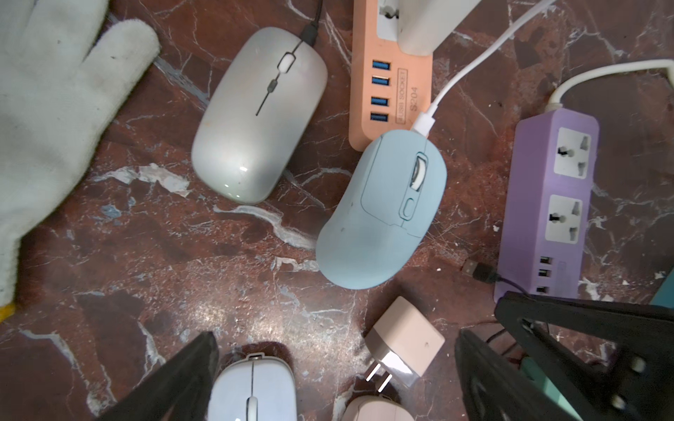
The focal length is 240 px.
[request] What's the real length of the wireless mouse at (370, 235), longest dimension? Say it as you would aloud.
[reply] Ten centimetres.
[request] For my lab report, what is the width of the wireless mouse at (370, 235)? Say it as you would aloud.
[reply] Six centimetres.
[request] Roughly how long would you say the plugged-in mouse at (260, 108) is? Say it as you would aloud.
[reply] Eleven centimetres.
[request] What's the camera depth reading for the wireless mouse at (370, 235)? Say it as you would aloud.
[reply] Fourteen centimetres.
